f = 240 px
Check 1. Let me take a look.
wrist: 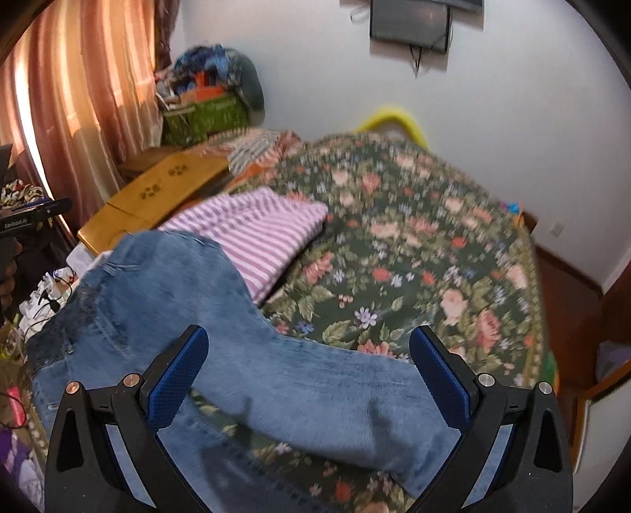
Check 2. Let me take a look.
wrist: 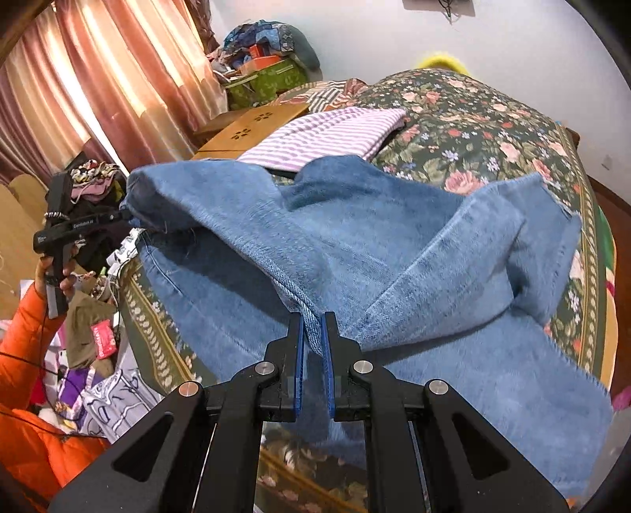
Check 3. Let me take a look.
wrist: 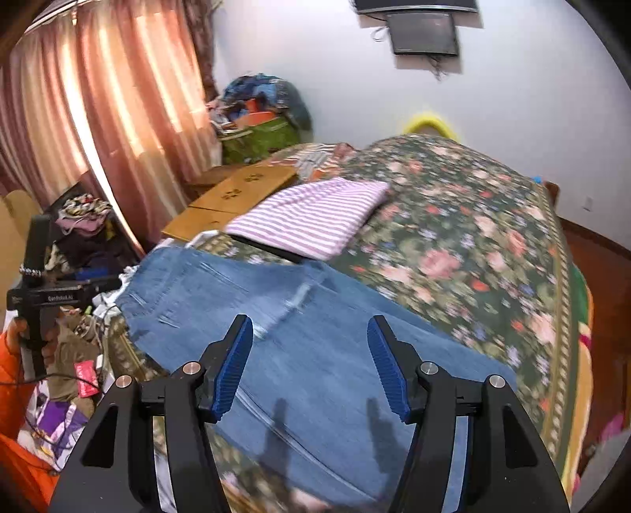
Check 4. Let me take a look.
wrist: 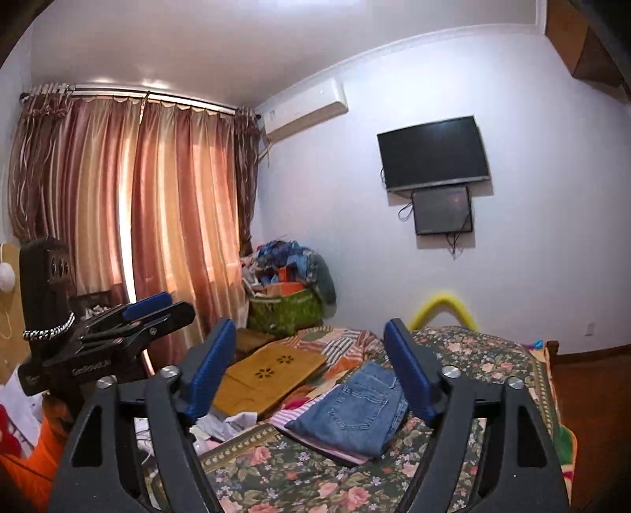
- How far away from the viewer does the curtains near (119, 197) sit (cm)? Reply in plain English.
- The distance between the lens and the curtains near (119, 197) is 131.5 cm.
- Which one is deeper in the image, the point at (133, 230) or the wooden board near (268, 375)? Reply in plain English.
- Between the wooden board near (268, 375) and the point at (133, 230), the object deeper in the scene is the point at (133, 230).
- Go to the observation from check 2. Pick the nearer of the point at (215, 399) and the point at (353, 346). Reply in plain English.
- Of the point at (215, 399) and the point at (353, 346), nearest the camera position is the point at (215, 399).
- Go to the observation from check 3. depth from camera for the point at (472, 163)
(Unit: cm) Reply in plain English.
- Relative to the camera, the point at (472, 163) sits at a depth of 55.0 cm.
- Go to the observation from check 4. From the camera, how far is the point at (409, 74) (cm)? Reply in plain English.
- The point at (409, 74) appears at a camera distance of 133.6 cm.
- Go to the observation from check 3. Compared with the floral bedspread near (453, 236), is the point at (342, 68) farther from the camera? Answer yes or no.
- yes
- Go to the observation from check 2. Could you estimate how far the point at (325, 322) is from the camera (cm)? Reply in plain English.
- The point at (325, 322) appears at a camera distance of 10.8 cm.
